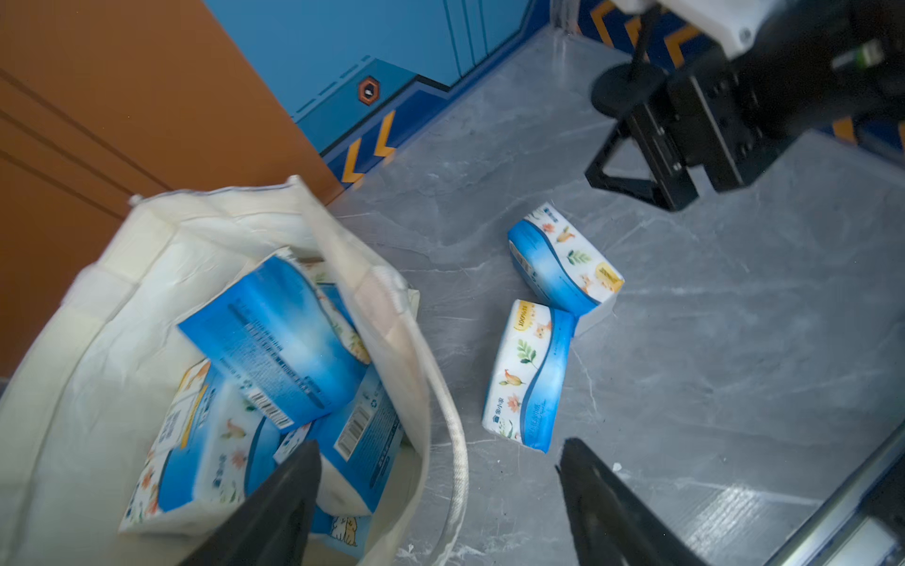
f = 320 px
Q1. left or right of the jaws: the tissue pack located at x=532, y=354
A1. right

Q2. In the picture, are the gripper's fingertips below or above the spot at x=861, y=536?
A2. above

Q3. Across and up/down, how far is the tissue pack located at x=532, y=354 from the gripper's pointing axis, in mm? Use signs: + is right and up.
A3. [92, -128]

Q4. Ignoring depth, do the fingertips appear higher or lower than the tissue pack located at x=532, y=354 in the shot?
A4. lower

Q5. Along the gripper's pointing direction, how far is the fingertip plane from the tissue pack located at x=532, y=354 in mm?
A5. 198

